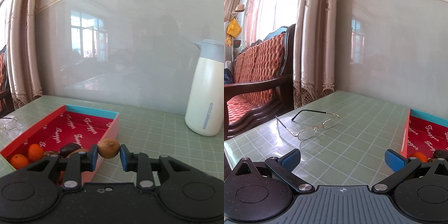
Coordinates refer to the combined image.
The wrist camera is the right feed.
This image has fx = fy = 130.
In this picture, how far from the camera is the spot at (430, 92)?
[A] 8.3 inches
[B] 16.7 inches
B
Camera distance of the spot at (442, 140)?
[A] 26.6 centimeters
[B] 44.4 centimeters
A
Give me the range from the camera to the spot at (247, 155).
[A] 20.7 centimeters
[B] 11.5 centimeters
A
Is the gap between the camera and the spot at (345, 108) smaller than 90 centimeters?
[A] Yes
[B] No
A
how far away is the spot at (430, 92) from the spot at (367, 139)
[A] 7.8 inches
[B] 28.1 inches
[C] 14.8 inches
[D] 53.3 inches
C
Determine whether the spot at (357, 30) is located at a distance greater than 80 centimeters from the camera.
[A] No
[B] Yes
A
